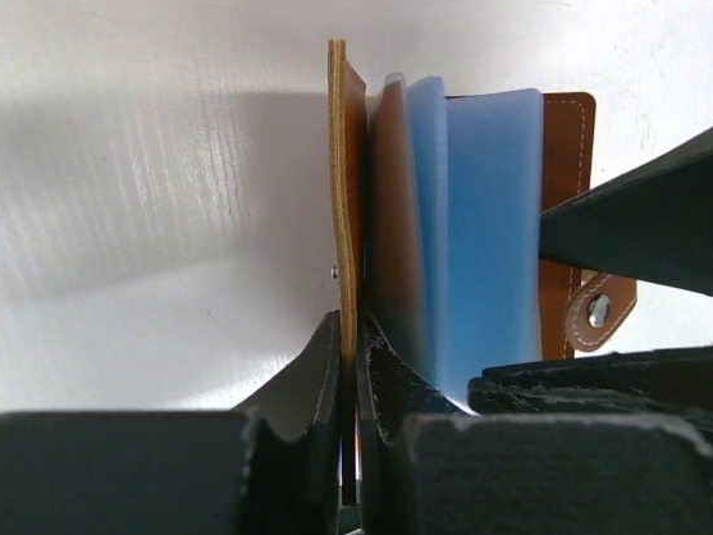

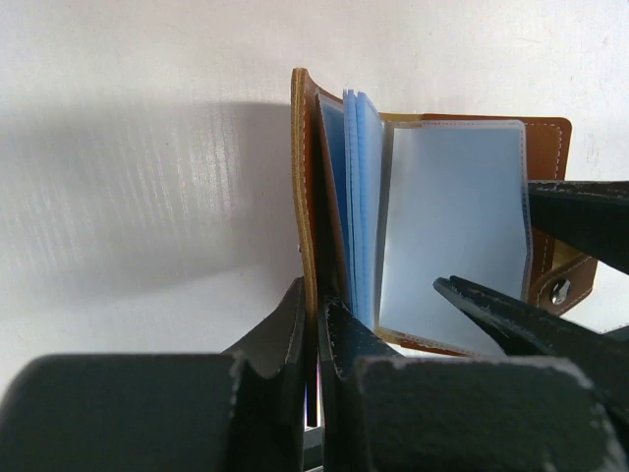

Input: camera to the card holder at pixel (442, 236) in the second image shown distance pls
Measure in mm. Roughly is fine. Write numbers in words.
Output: one hundred fifty-four millimetres
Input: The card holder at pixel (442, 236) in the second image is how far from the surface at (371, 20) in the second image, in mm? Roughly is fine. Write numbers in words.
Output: ninety-three millimetres
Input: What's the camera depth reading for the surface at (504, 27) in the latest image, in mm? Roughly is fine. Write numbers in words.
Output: one hundred seventy-seven millimetres
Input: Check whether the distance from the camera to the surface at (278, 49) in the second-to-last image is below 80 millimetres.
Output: no
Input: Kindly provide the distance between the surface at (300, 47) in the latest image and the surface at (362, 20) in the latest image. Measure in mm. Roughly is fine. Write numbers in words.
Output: twenty-nine millimetres
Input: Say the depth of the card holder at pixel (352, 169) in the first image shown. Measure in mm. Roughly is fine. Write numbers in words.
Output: one hundred eleven millimetres
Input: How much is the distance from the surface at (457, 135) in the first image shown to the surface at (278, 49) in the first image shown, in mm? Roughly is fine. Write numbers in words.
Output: seventy-eight millimetres
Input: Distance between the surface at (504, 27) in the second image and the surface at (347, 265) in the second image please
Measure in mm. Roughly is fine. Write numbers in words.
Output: one hundred forty-five millimetres
